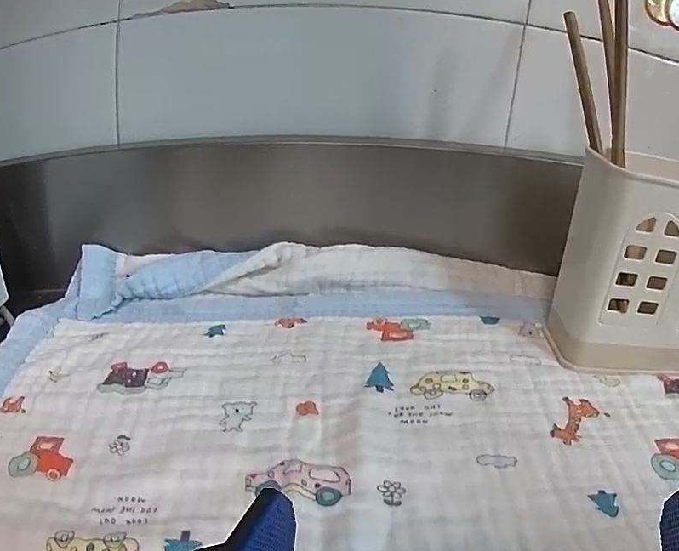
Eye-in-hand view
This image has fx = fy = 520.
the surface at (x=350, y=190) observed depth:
16 in
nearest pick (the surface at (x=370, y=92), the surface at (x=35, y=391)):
the surface at (x=35, y=391)
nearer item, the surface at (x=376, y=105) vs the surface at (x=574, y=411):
the surface at (x=574, y=411)
